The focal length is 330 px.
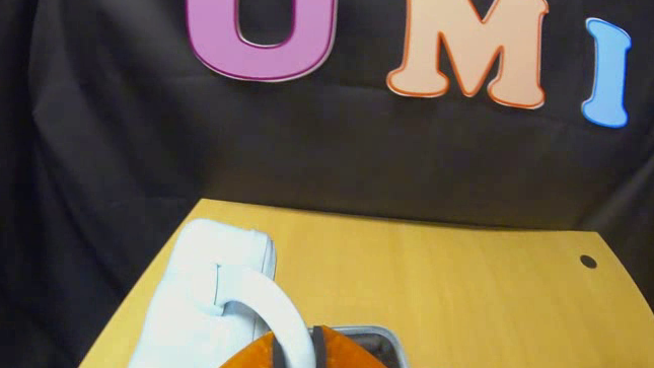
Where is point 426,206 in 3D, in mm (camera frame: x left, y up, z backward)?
(-223, -55, -700)

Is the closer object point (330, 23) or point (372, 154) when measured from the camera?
point (330, 23)

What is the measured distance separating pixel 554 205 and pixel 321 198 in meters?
0.58

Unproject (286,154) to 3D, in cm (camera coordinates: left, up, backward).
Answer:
(8.2, 6.8, -65.3)

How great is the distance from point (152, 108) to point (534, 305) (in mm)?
894

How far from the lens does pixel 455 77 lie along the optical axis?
533 millimetres

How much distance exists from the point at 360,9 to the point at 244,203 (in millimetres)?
535

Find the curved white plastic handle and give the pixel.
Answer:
(280, 321)

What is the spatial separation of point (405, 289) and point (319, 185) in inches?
11.99

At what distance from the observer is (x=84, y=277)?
71.4 cm

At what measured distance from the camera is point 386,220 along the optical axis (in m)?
0.72

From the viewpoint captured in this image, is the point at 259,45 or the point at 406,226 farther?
the point at 406,226

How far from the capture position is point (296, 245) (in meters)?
0.62

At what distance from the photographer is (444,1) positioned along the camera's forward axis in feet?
1.51

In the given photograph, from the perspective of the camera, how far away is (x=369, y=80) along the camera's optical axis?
0.55m

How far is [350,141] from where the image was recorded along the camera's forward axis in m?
0.62

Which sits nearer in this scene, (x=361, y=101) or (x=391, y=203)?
(x=361, y=101)

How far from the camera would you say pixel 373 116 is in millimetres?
588
